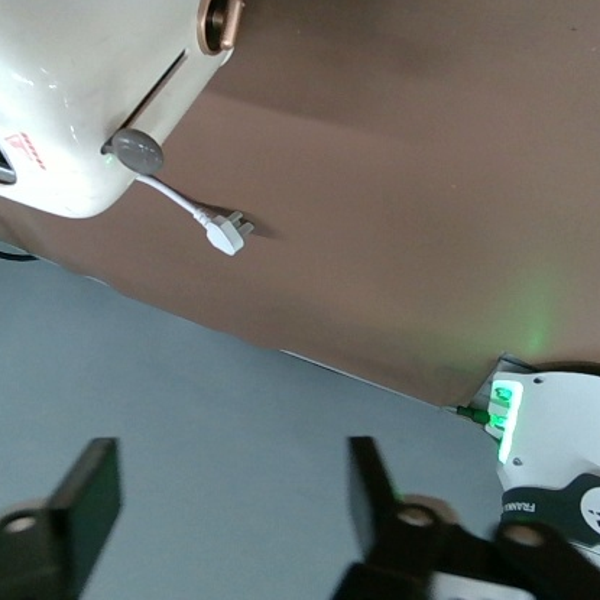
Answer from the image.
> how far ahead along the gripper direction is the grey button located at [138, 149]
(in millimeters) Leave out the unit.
98
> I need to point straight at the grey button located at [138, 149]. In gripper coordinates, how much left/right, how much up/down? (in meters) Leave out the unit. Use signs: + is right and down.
-0.049, -0.087
